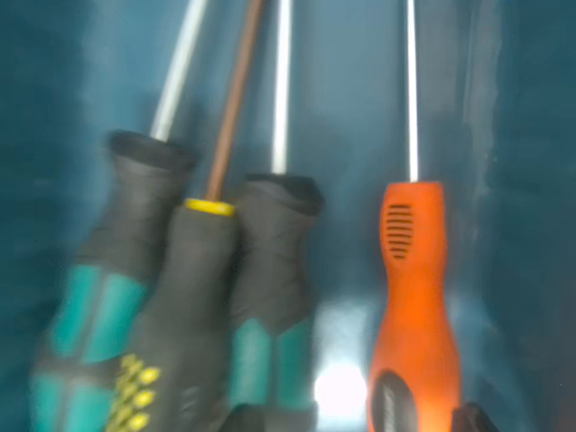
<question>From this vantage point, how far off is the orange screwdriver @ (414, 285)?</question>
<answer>~12.6 cm.</answer>
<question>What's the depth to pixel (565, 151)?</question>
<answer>~9.9 cm.</answer>
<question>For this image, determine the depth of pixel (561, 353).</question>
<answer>~9.8 cm.</answer>
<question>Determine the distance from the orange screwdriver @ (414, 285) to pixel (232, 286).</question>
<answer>~5.6 cm.</answer>
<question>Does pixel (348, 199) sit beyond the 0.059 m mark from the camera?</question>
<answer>Yep.</answer>
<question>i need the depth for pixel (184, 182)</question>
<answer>~13.2 cm.</answer>
